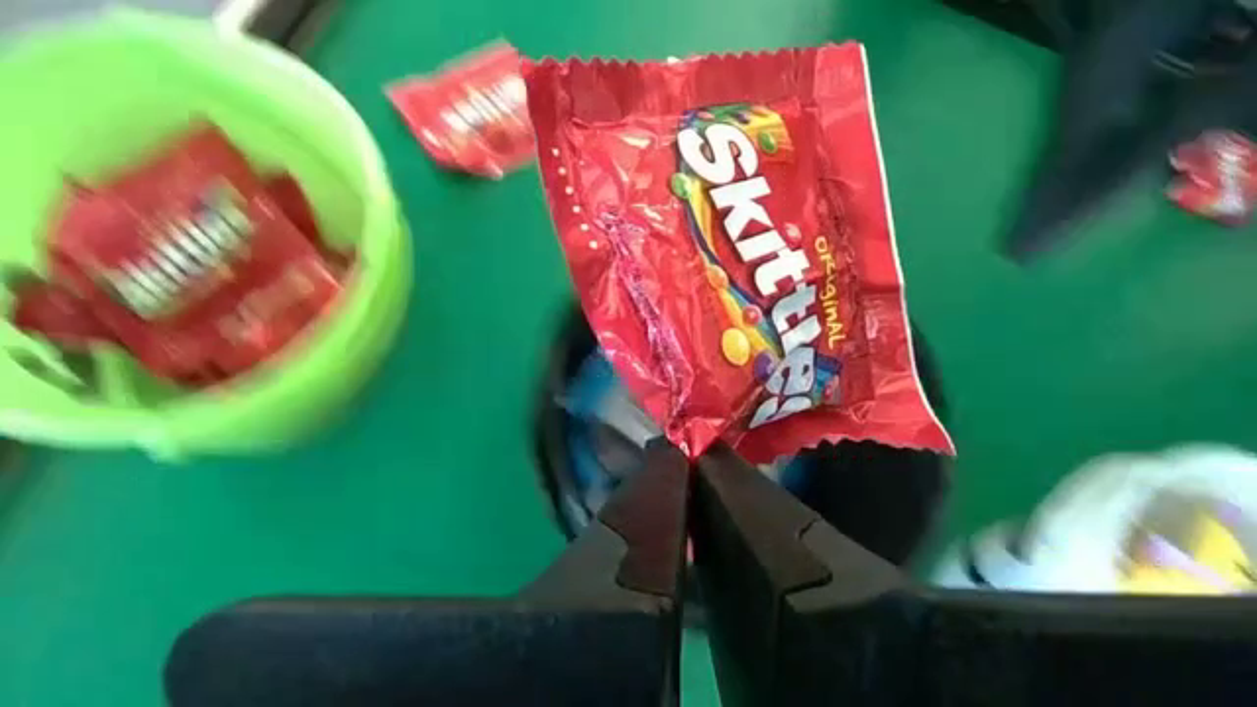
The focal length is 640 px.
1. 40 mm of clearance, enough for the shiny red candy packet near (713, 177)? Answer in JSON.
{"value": false}
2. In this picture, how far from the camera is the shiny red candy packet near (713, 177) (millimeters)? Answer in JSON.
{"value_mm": 106}
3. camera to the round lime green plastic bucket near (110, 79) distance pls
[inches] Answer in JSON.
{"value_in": 8.9}
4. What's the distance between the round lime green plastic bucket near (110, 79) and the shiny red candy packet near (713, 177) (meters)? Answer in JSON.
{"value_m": 0.245}
